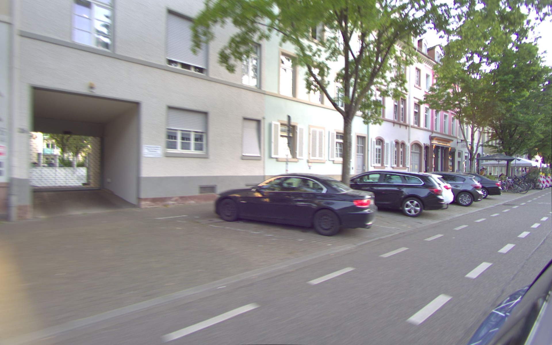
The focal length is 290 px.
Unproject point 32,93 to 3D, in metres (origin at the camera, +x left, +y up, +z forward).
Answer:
(7.38, 2.26, 8.79)

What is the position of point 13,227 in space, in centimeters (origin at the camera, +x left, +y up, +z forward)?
(593, -128, 655)

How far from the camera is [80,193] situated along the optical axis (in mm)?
12372

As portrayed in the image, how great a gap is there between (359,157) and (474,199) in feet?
22.2

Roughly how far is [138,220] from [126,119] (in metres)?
5.20

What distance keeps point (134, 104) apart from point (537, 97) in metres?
32.7

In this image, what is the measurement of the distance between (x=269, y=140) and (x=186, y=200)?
4683 millimetres

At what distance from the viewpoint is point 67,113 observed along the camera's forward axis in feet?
40.2

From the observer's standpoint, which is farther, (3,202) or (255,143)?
(255,143)

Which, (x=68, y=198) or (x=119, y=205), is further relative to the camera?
(x=68, y=198)

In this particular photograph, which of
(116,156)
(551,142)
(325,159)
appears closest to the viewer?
(116,156)

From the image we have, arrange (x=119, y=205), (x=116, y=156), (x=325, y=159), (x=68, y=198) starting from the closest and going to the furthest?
1. (x=119, y=205)
2. (x=68, y=198)
3. (x=116, y=156)
4. (x=325, y=159)

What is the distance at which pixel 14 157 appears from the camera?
24.2 ft

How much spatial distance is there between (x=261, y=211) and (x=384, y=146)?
1525 cm

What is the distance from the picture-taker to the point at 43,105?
10.7 m

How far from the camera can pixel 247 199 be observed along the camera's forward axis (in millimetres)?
7526

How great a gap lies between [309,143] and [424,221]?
7325mm

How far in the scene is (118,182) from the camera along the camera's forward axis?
39.7 feet

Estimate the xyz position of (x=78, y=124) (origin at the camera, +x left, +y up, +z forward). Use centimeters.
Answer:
(949, 211, 1394)

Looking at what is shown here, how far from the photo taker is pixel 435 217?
946 centimetres

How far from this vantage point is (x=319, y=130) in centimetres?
1530

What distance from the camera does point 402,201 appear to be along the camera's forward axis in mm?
9987

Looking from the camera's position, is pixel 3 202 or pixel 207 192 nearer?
pixel 3 202
